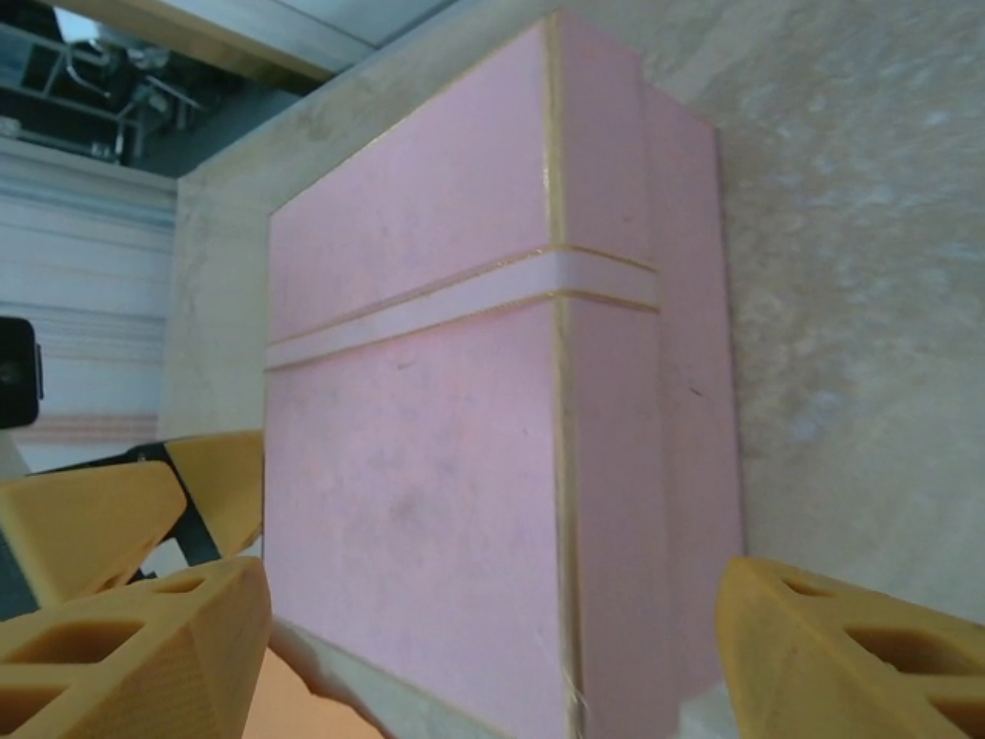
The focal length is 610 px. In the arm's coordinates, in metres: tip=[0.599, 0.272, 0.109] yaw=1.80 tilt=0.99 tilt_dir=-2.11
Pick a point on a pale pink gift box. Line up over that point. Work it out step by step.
Pale pink gift box: at (500, 522)
Going straight down, the gripper lands at: (610, 563)
Gap right in the picture ≈ -0.022 m
Gap up in the picture ≈ 0.006 m
Picture right, in the arm's axes = (cos(yaw), sin(yaw)) = (cos(1.80), sin(1.80)) = (-0.227, 0.974)
Picture up, in the arm's axes = (-sin(yaw), cos(yaw)) = (-0.974, -0.227)
Move = gap right · picture right + gap up · picture up = -0.022 · (-0.227, 0.974) + 0.006 · (-0.974, -0.227) = (-0.001, -0.023) m
Goal = tip + move = (0.599, 0.272) + (-0.001, -0.023) = (0.598, 0.249) m
Length of the move = √((-0.001)² + (-0.023)²) = 0.023 m
Lined up already (within 0.02 m)? 0.023 ≥ 0.02, so no
